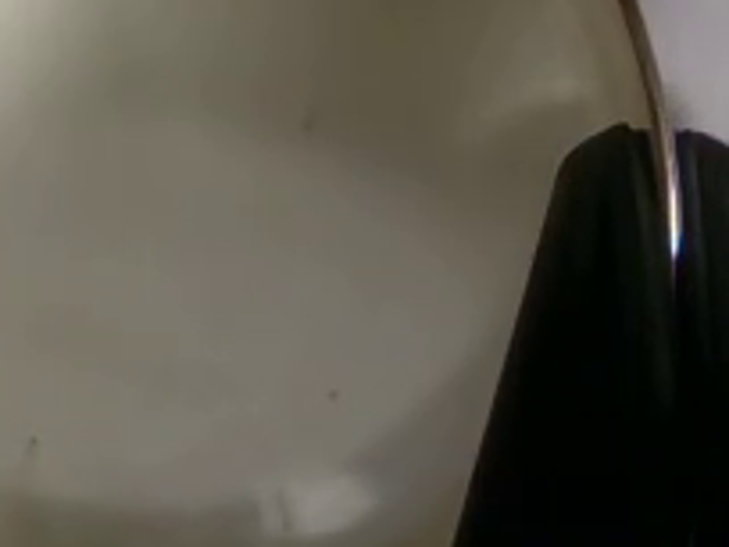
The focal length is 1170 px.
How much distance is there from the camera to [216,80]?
0.18 metres

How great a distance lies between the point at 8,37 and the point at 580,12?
0.09 m

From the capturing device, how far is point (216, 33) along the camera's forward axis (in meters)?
0.18

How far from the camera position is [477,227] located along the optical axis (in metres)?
0.16

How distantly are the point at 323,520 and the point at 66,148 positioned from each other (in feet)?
0.22

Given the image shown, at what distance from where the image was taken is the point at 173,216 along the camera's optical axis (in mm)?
183

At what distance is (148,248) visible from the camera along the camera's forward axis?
18.5 centimetres

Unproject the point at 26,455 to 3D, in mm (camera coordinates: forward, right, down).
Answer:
(190, -49, 27)

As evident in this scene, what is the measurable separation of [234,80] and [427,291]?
42 mm

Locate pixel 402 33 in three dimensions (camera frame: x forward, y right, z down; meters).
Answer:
(0.163, 0.005, -0.033)

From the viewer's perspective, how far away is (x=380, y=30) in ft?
0.54

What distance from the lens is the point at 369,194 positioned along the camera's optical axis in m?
0.17

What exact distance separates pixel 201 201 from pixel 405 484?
0.05m

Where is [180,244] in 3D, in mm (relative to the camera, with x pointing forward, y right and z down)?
(183, -27, -5)

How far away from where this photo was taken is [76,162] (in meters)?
0.19

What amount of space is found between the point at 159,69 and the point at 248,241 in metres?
0.03

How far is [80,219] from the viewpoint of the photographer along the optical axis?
7.38 inches

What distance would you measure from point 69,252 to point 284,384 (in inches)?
1.53
